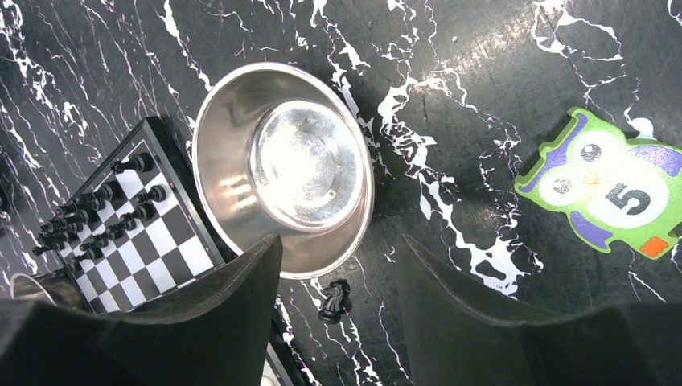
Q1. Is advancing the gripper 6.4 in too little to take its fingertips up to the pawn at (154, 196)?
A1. No

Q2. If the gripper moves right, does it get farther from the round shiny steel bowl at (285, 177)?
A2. Yes

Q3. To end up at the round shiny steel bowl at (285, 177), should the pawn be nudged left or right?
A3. Right

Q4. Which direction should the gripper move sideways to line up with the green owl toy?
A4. Right

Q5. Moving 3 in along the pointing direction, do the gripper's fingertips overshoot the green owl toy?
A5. Yes

